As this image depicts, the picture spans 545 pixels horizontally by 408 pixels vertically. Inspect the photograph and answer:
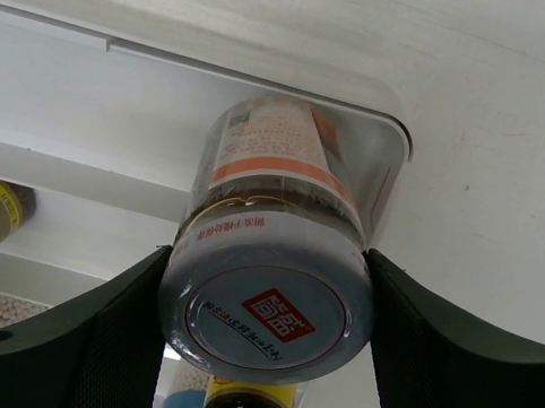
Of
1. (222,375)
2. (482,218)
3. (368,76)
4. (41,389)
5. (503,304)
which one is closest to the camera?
(41,389)

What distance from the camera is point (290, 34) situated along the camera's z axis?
0.21 meters

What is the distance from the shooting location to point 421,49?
202mm

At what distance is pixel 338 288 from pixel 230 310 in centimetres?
3.0

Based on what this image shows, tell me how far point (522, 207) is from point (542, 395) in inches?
8.42

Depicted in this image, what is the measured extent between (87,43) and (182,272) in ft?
0.38

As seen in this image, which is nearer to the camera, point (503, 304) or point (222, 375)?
point (222, 375)

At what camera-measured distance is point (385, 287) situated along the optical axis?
0.371 ft

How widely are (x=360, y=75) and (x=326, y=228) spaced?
11.9cm

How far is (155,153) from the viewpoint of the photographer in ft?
0.79

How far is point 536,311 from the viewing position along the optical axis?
0.862 ft

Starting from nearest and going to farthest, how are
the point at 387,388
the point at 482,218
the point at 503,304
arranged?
the point at 387,388
the point at 482,218
the point at 503,304

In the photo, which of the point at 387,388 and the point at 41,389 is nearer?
the point at 41,389

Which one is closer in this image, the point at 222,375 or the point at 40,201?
the point at 222,375

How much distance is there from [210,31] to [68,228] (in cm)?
14.9

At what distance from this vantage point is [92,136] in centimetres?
24.0

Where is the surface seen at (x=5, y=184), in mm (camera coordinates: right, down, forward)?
(-144, -10, 242)

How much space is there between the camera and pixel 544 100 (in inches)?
8.07

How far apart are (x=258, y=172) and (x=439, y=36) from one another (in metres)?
0.12

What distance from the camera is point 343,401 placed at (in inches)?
12.73

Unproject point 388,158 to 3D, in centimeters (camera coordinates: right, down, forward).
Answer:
(5.9, -2.3, 22.4)

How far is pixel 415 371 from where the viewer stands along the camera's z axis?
8.6 centimetres

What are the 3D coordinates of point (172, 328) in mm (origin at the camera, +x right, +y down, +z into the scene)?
(-28, 35, 123)
